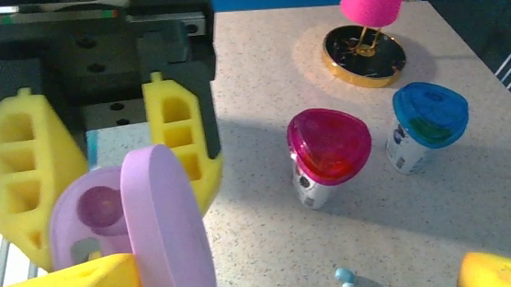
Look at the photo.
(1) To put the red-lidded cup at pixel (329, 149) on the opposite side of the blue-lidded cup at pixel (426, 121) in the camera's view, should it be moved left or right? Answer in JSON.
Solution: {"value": "right"}
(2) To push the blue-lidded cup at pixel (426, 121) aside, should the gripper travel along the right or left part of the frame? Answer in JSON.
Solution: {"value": "right"}
